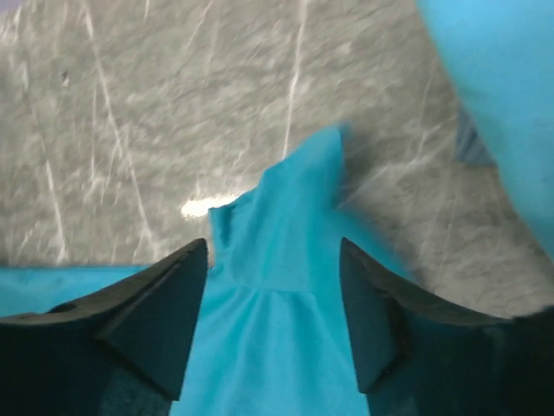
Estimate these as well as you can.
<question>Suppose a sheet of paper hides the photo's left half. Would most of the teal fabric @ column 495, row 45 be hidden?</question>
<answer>no</answer>
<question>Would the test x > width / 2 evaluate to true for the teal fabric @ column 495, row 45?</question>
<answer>yes</answer>
